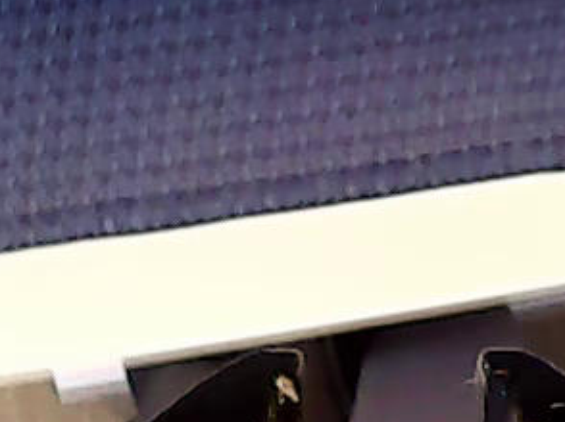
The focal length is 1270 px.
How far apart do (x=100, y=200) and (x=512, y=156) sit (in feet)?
0.342

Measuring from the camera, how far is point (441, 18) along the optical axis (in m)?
0.305

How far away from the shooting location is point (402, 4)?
1.001ft

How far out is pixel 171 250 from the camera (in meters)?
0.326

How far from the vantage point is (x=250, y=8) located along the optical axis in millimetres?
309

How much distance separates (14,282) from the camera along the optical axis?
0.333 metres

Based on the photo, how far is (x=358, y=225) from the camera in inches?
12.63

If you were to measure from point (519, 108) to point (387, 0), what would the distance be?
0.138 ft

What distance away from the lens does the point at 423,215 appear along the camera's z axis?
0.319 m

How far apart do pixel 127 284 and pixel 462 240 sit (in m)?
0.087

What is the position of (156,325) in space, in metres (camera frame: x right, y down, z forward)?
(-0.033, 0.030, 0.332)

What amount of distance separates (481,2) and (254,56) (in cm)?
5.7

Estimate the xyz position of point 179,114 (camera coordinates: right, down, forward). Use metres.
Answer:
(-0.026, -0.024, 0.316)

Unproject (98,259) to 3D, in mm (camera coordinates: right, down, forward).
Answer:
(-47, 13, 329)

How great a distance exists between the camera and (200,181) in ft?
1.047

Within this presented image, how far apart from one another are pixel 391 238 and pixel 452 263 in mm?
17

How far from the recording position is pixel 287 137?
0.315 metres

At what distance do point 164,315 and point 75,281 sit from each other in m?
0.025
